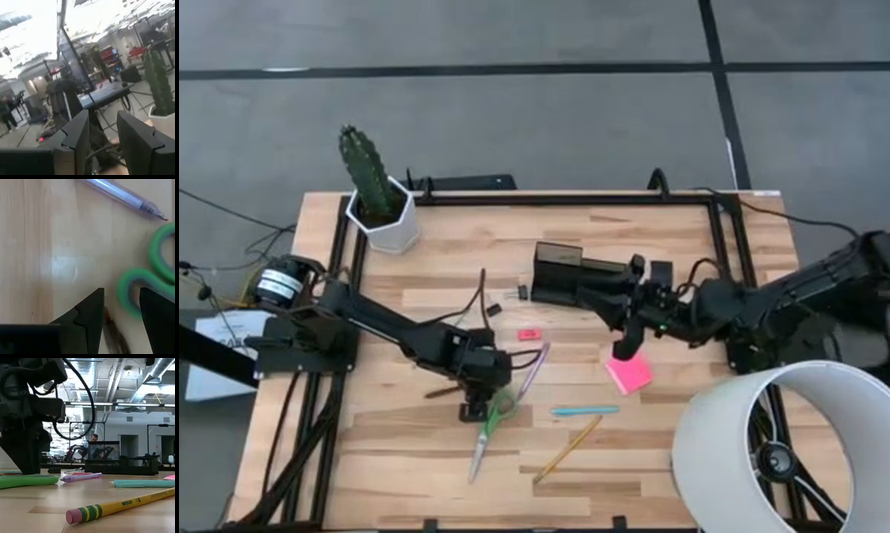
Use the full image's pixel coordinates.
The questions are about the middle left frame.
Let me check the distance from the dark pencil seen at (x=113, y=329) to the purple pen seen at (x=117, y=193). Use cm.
About 9.5 centimeters
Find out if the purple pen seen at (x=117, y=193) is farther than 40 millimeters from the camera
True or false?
True
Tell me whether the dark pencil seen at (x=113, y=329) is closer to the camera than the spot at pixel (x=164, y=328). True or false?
False
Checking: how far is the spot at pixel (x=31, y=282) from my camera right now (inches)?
About 4.5 inches
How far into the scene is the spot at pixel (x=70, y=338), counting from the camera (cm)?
About 4.1 centimeters
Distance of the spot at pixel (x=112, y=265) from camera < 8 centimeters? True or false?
False
